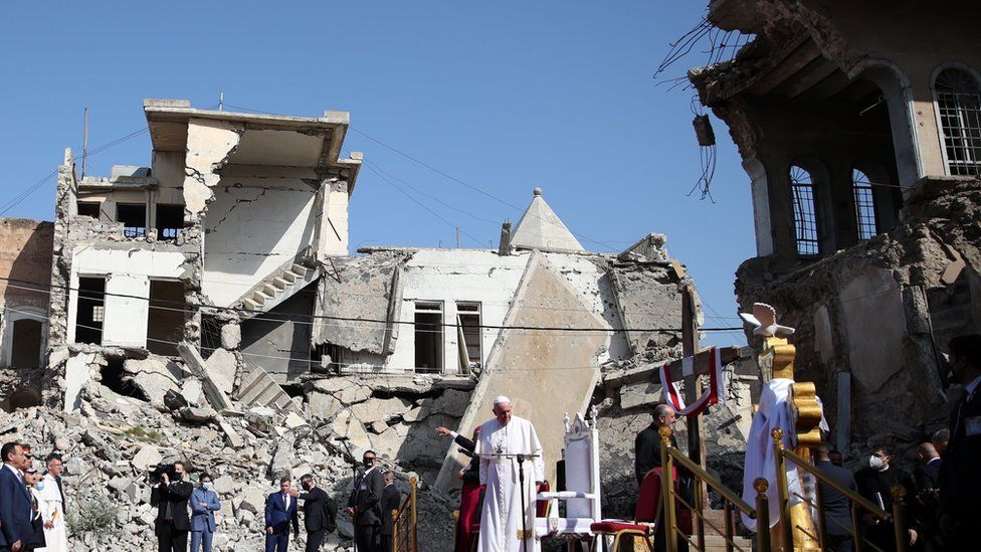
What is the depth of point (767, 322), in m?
7.762
